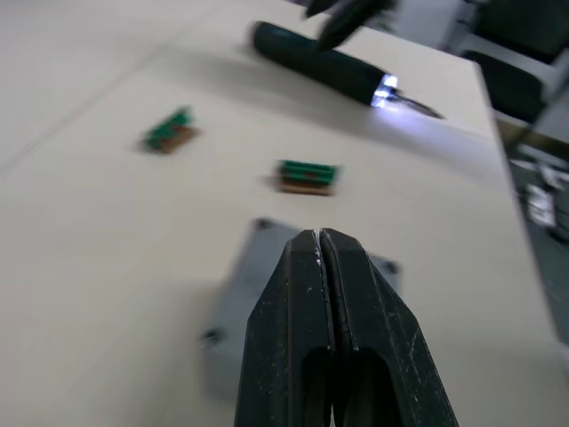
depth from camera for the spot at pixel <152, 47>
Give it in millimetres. Estimated at 375 millimetres.
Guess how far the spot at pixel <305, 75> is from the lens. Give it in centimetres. The spot at pixel <305, 75> sits about 38.9 centimetres away.
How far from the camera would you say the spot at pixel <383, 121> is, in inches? 13.9 inches from the camera.
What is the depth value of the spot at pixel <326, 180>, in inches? Looks like 10.3 inches.
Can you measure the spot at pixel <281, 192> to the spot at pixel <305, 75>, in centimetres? Around 19.7 centimetres, point to point.
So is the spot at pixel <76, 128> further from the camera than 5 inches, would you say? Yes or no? Yes.
